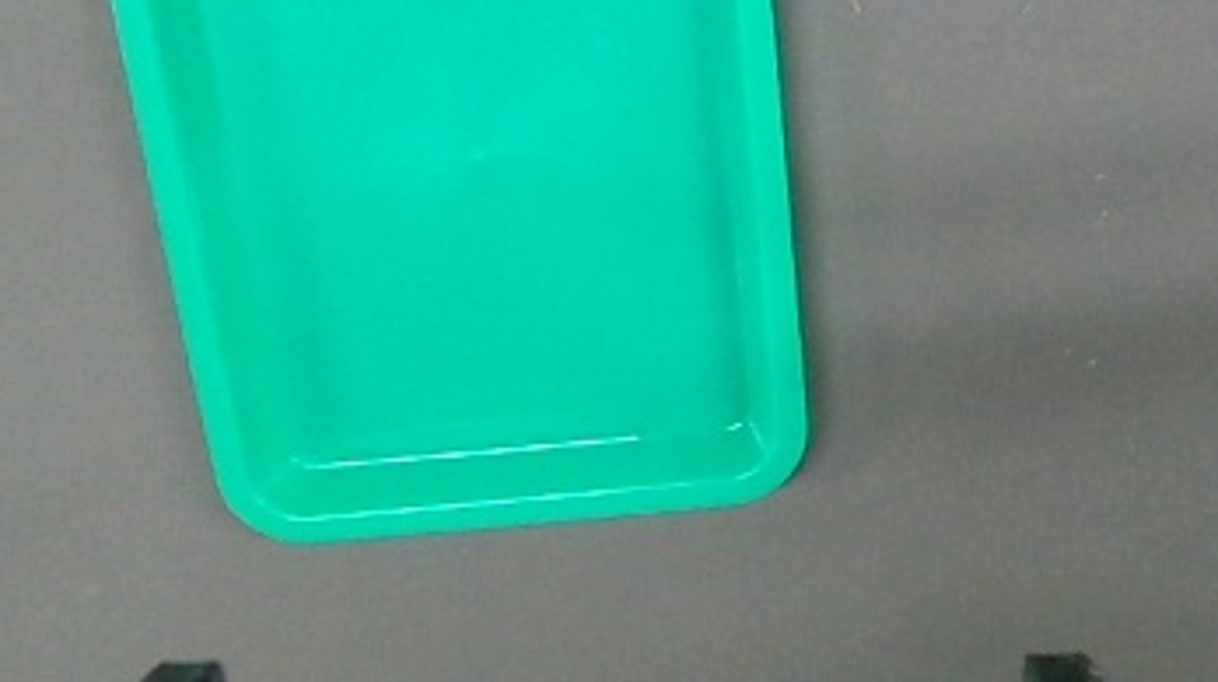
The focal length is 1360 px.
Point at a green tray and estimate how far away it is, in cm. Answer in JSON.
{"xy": [446, 29], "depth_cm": 57.6}
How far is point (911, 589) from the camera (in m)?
0.65
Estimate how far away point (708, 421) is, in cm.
62.5
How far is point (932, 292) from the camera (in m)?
0.61
